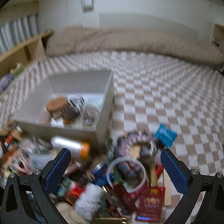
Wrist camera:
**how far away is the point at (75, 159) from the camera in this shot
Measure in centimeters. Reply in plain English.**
The depth at the point at (75, 159) is 20.5 centimetres.

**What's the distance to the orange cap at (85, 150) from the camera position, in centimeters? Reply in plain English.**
The estimated depth of the orange cap at (85, 150) from the camera is 19.9 centimetres.

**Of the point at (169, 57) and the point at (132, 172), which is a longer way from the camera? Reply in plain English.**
Comparing the point at (169, 57) with the point at (132, 172), the object at greater depth is the point at (169, 57).

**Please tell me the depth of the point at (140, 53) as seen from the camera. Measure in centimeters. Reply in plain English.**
Relative to the camera, the point at (140, 53) sits at a depth of 79.5 centimetres.

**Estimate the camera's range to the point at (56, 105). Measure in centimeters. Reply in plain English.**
The distance from the camera to the point at (56, 105) is 37.1 centimetres.

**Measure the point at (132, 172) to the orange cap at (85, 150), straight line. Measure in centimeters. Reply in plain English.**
The estimated distance from the orange cap at (85, 150) to the point at (132, 172) is 10.4 centimetres.

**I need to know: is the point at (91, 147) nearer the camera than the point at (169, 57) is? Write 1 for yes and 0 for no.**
1

